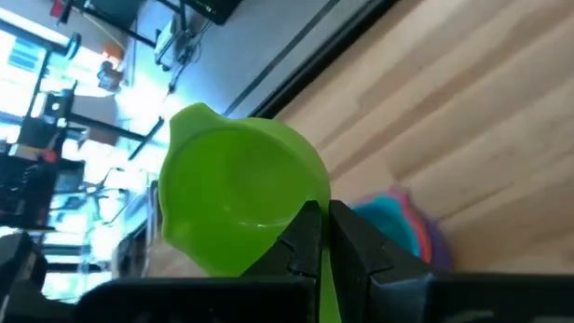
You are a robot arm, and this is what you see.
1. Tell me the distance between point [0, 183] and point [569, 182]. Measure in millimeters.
Approximately 2524mm.
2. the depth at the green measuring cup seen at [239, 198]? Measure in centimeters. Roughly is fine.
Approximately 14cm.
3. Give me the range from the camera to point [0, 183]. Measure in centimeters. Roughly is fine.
Approximately 185cm.
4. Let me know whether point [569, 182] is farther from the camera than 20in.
No.
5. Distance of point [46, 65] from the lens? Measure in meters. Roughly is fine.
Approximately 3.76m.
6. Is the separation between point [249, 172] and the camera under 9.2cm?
No.
